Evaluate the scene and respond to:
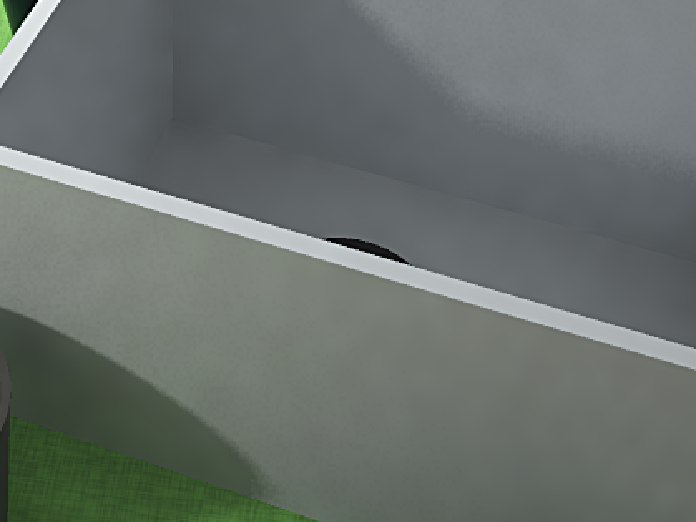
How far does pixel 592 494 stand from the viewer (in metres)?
0.39

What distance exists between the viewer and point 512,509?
1.351 ft

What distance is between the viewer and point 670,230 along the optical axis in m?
0.56

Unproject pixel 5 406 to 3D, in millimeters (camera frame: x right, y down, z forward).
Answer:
(-116, 50, 367)

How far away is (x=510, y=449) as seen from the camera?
0.38 metres

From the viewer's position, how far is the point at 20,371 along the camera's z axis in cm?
43.9

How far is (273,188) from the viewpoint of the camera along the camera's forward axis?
56.7 centimetres

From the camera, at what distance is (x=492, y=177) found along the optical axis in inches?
22.12

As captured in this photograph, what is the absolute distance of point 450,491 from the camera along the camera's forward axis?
16.30 inches

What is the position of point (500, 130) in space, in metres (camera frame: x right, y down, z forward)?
(0.071, -0.062, 0.537)

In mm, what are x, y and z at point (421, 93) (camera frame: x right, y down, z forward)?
(34, -79, 532)

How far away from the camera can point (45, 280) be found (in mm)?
382
